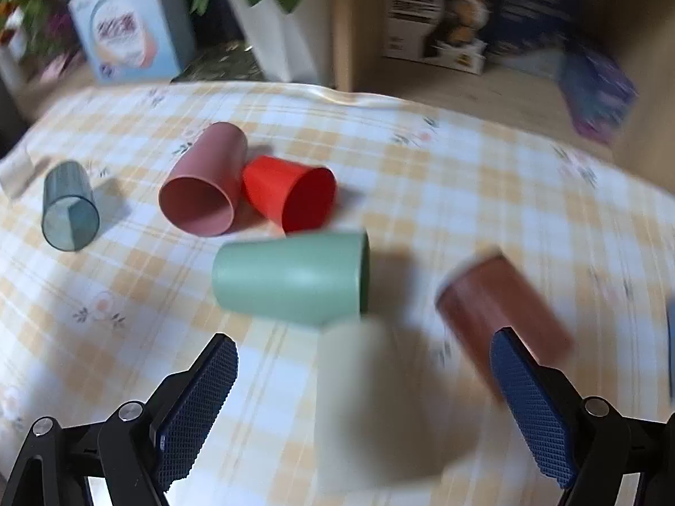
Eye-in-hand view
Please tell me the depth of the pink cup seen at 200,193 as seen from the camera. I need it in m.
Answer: 0.310 metres
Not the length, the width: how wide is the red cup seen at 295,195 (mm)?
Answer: 53 millimetres
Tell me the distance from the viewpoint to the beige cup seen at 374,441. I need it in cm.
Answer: 15.7 centimetres
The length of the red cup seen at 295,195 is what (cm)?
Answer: 8.0 centimetres
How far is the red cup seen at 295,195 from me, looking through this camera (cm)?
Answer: 27.5 centimetres
